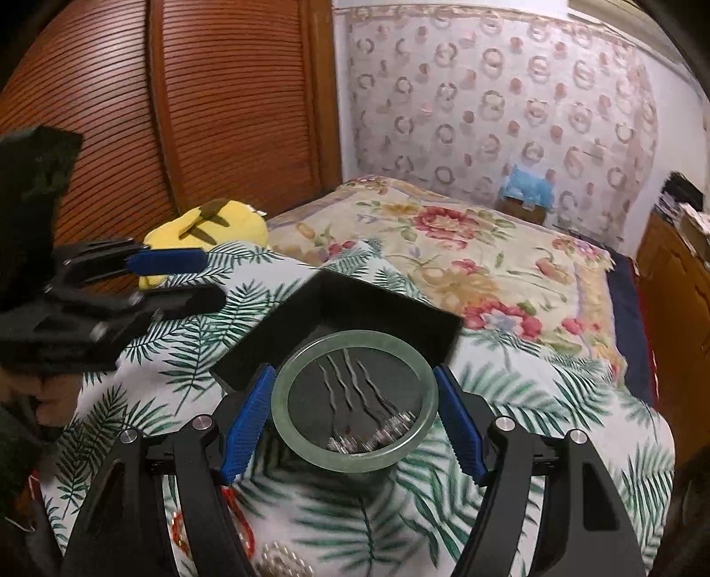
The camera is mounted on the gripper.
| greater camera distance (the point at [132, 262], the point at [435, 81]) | The point at [435, 81]. |
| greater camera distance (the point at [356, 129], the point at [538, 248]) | The point at [356, 129]. |
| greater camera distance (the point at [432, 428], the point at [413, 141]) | The point at [413, 141]. |
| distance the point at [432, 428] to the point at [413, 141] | 205.1 cm. |
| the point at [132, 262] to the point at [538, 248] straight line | 115.3 cm. |
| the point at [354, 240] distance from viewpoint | 93.2 cm. |
